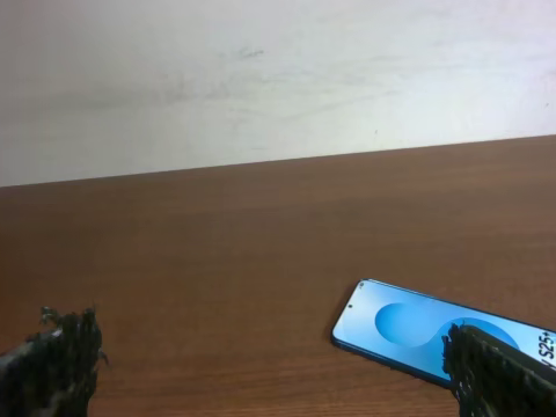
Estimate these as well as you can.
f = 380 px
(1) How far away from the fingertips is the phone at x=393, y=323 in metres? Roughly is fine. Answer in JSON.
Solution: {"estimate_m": 0.24}
